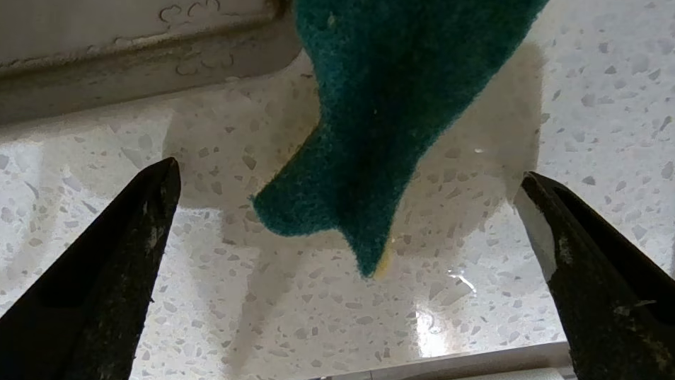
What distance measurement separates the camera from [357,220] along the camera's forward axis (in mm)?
111

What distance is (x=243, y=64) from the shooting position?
12.8cm

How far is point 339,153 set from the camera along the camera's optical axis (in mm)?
107

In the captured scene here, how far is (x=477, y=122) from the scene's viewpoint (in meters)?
0.132

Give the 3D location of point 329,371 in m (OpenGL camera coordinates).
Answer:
(-0.003, -0.063, -0.157)

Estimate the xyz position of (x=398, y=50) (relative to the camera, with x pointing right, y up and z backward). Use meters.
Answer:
(0.013, 0.030, -0.099)

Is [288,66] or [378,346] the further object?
[378,346]

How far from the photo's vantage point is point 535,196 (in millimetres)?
116

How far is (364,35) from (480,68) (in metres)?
0.026

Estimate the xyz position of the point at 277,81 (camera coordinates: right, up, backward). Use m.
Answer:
(-0.017, 0.029, -0.123)

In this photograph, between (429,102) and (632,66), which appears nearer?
(429,102)

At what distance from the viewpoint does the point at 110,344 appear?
7.7 cm

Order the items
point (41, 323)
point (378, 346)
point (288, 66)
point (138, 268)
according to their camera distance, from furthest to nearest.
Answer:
point (378, 346), point (288, 66), point (138, 268), point (41, 323)

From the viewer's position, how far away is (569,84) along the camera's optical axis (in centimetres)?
13.3

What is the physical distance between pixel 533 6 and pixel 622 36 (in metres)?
0.050

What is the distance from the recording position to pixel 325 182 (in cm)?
10.9

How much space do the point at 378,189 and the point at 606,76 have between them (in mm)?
78

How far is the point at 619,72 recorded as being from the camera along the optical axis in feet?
0.435

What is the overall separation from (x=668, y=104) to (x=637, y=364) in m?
0.090

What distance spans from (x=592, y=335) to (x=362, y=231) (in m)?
0.052

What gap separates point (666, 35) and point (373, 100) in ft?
0.289

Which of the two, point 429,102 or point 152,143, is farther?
point 152,143

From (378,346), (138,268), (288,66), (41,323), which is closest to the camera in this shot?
(41,323)
